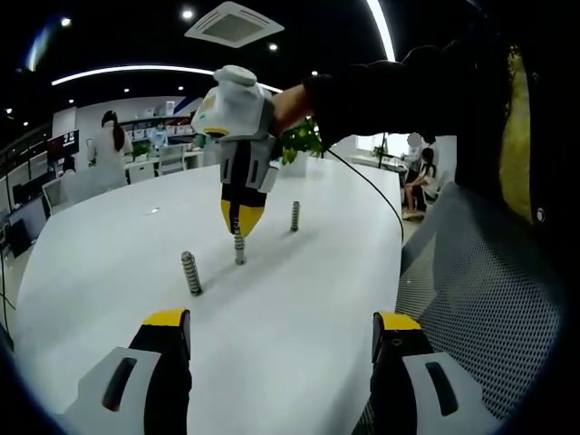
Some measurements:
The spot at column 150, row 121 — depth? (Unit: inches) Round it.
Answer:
approximately 145 in
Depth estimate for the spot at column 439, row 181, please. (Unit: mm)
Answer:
approximately 2338 mm
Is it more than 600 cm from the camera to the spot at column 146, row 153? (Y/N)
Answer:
N
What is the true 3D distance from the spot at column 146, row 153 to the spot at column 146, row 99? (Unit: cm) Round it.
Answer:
approximately 267 cm
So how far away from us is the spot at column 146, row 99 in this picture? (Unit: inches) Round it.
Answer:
approximately 131 in
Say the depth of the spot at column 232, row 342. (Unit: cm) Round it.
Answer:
approximately 16 cm
